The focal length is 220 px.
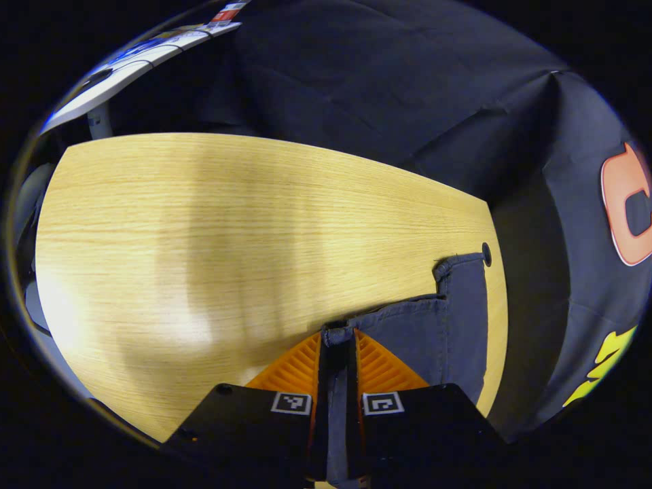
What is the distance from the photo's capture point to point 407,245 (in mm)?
238

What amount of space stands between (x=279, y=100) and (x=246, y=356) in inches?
26.61

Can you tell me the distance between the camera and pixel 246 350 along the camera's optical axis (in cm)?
12.9

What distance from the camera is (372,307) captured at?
192mm

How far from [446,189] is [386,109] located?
0.311m

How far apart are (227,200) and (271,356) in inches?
5.25

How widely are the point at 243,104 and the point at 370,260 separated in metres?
0.697

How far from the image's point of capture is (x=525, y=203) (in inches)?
13.75

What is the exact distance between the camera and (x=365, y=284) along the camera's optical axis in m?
0.194

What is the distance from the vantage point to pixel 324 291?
0.173m

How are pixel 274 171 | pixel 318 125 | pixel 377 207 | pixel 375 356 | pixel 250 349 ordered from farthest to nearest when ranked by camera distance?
pixel 318 125, pixel 377 207, pixel 274 171, pixel 250 349, pixel 375 356

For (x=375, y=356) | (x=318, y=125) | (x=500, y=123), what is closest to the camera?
(x=375, y=356)

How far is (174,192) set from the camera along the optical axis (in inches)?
5.01

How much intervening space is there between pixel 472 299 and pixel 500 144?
0.485 m

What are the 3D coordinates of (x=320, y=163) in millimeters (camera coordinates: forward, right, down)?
(201, -6, -91)

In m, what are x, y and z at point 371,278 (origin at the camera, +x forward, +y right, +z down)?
(0.200, 0.043, 0.036)

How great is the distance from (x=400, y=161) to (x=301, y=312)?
575 millimetres

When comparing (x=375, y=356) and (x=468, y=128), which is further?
(x=468, y=128)

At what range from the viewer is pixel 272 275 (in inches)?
6.08

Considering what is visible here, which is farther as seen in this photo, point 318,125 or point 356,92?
point 318,125

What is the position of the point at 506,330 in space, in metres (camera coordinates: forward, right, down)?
(0.404, 0.502, 0.275)

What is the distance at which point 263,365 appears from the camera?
0.130 metres

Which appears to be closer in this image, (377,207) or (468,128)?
(377,207)
